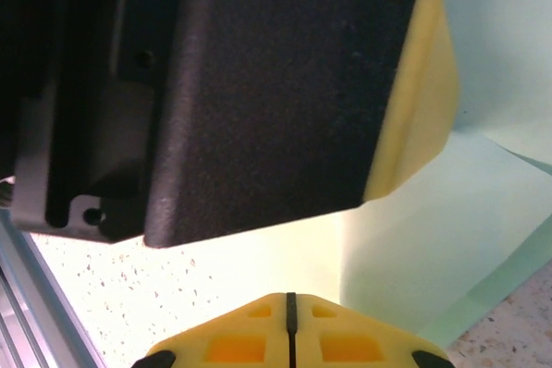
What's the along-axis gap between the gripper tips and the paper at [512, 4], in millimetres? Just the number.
34
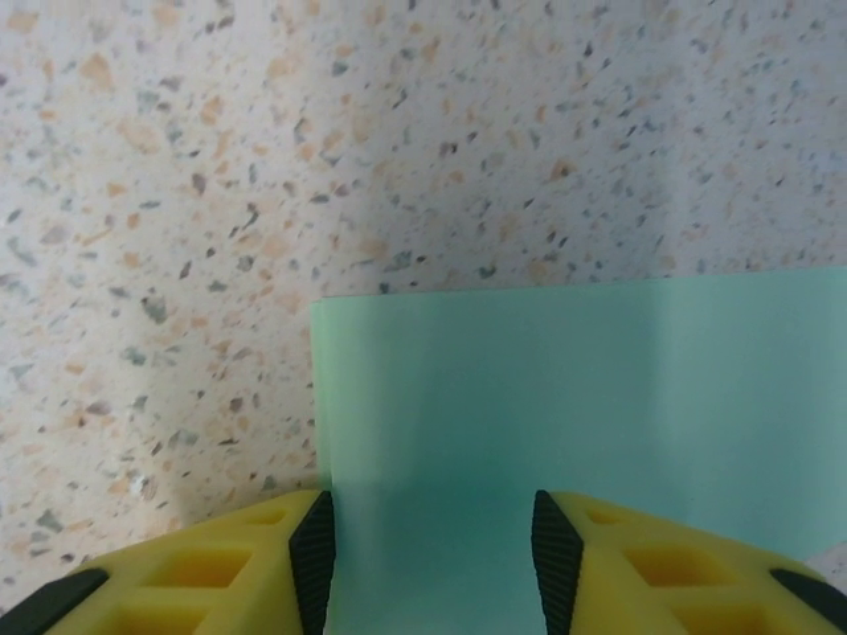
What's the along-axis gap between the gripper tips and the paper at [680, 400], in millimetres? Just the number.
39
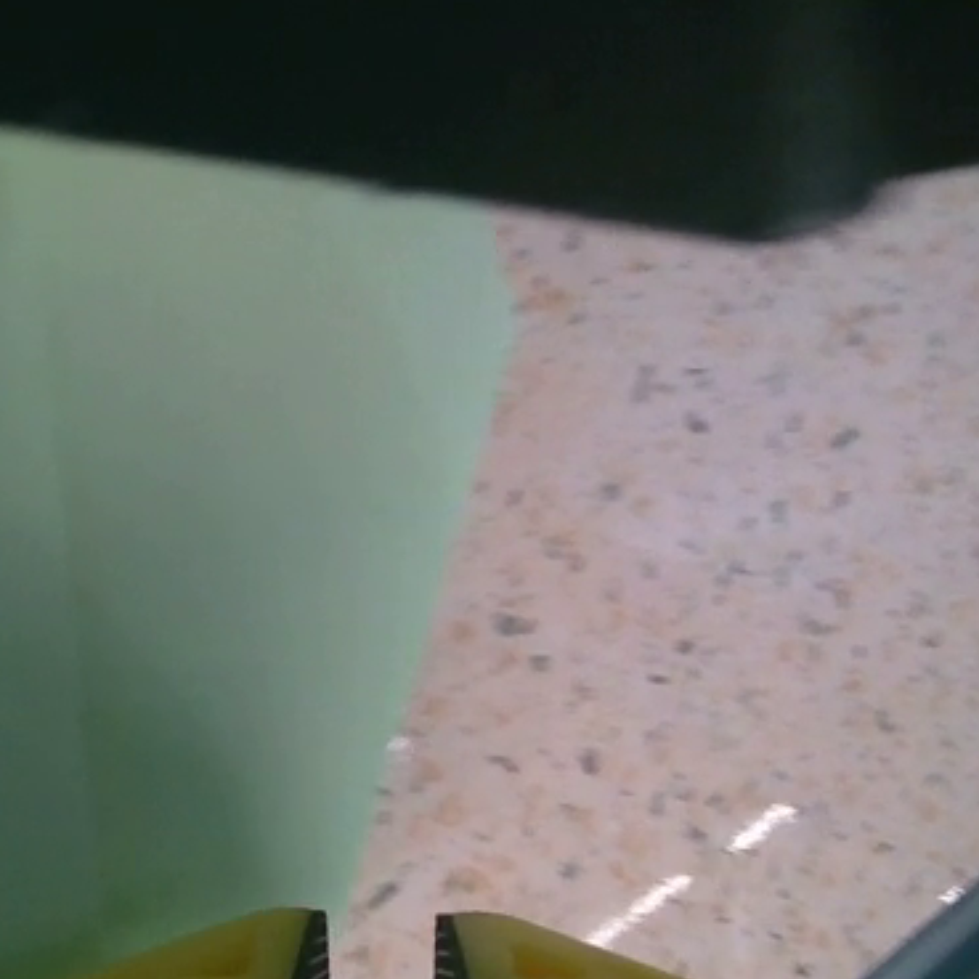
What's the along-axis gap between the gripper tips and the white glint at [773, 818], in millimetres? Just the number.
59
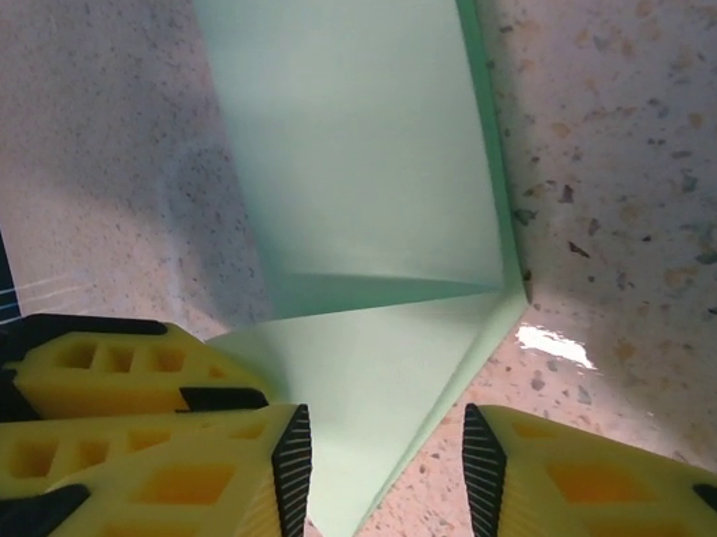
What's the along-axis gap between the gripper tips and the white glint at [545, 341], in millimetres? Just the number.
17
